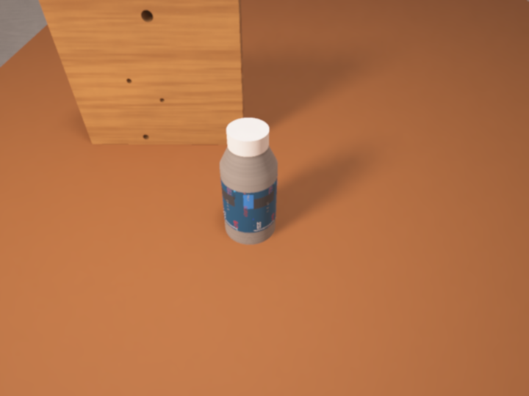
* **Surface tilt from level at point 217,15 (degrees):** 90
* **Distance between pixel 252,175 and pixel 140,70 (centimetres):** 18.2
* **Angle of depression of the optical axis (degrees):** 43
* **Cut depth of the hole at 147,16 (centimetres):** 1.6
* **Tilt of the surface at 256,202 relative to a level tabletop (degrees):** 90
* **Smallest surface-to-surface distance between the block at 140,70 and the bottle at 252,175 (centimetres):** 10.2
